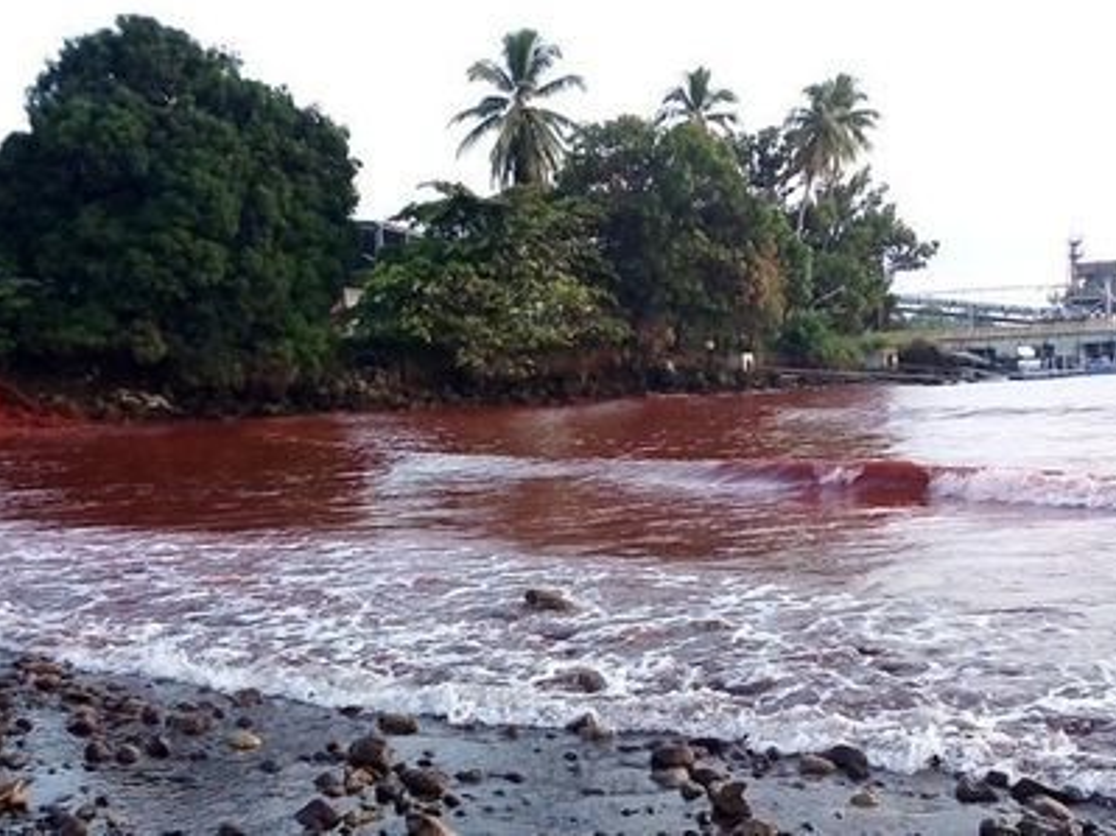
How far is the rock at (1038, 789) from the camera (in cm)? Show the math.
Opposite edges: (1013, 784), (1072, 804)
Actual size ≈ 26.1 cm
Size in the image = √((1072 − 1013)² + (804 − 784)²) = 62 px
Focal length ≈ 1190 px
Distance = focal length × actual size ÷ size in the image = 1190 × 26.1 ÷ 62 = 501.0 cm
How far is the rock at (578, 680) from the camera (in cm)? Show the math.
Opposite edges: (540, 681), (605, 688)
Actual size ≈ 36.6 cm
Size in the image = √((605 − 540)² + (688 − 681)²) = 65 px
Distance = focal length × actual size ÷ size in the image = 1190 × 36.6 ÷ 65 = 670.1 cm
